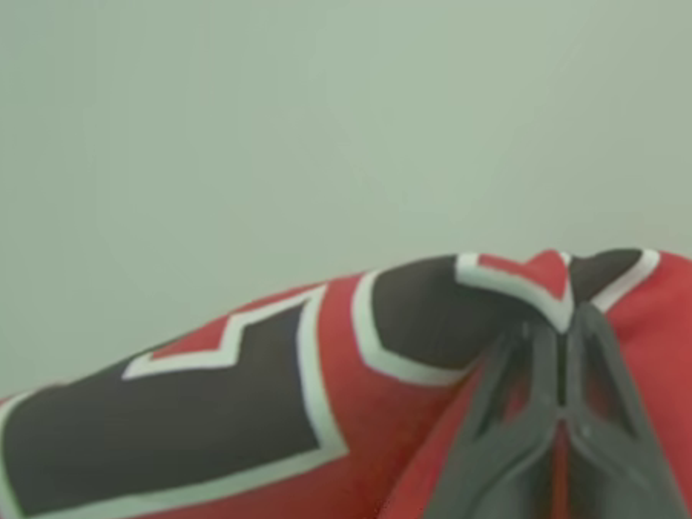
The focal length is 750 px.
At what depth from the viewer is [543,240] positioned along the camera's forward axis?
56.6 centimetres

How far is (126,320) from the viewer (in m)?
0.570

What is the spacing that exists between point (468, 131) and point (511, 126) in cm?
3.3

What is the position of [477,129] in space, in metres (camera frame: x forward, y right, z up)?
(0.552, 0.099, 0.098)

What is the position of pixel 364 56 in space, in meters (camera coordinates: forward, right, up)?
(0.541, 0.016, 0.143)

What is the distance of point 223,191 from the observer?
1.829ft

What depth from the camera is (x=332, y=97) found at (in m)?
0.546

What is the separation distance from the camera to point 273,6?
0.534 m

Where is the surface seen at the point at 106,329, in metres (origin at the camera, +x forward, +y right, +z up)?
(0.571, -0.160, -0.050)

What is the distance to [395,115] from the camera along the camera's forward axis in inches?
21.60

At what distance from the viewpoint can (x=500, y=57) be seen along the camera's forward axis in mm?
542

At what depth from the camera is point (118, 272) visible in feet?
1.853

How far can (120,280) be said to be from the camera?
565 mm

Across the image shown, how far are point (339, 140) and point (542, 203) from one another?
15.9cm
